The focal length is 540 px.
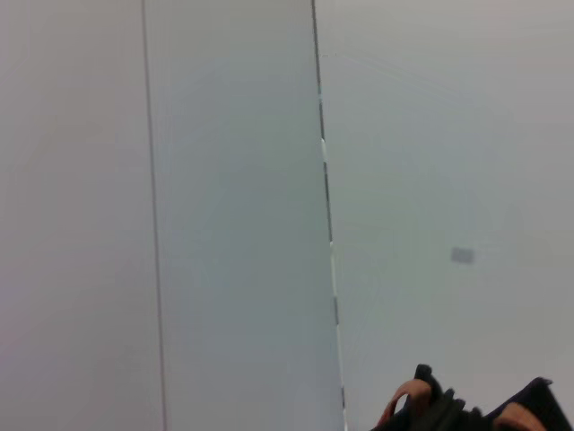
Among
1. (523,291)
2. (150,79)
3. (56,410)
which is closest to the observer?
(56,410)

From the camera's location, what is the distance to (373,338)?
824 mm

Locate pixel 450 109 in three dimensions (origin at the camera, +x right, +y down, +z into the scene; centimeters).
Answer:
(23.7, -15.1, 76.8)

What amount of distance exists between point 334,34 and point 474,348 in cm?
50.2

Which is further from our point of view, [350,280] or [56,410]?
[350,280]

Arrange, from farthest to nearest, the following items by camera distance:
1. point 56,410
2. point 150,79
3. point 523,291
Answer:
point 523,291, point 150,79, point 56,410

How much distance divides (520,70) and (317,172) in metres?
0.306

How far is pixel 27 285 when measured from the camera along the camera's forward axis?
0.433 m

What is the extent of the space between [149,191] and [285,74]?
319 mm

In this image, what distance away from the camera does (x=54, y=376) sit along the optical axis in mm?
444

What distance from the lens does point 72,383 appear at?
0.457 meters

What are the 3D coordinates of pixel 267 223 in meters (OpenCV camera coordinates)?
(-0.017, 0.007, 0.712)

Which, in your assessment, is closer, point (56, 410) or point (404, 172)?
point (56, 410)

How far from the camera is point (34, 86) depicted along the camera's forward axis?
1.480ft

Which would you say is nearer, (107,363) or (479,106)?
(107,363)

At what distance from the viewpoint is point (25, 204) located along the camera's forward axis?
0.437m

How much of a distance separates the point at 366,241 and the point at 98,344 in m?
0.458

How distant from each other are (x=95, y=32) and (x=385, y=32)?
0.446m

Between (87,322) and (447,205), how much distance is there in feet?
1.693

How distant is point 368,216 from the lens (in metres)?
0.826

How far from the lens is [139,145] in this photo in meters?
0.540

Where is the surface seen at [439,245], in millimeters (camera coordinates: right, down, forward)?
(226, 40, 784)

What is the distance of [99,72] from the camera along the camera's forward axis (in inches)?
19.95
